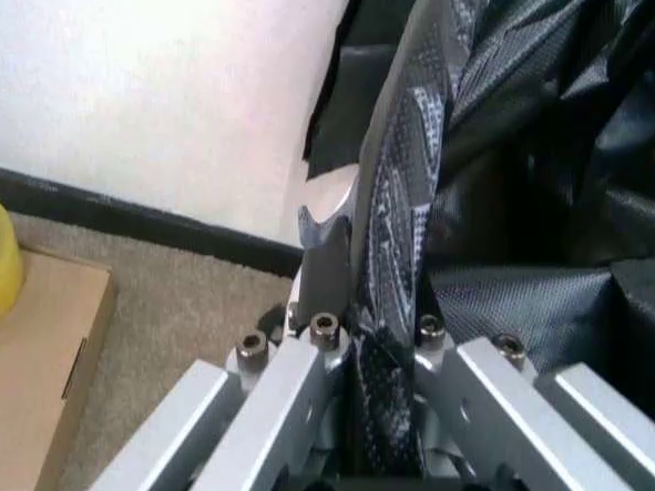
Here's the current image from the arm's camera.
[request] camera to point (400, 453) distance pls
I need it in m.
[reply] about 0.087 meters
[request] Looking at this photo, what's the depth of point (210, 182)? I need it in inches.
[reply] about 18.2 inches
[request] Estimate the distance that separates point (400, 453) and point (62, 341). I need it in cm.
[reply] about 40.1 centimeters
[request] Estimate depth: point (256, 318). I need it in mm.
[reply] about 527 millimeters
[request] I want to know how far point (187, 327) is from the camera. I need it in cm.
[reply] about 48.3 centimeters
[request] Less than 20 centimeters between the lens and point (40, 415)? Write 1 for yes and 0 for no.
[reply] 0
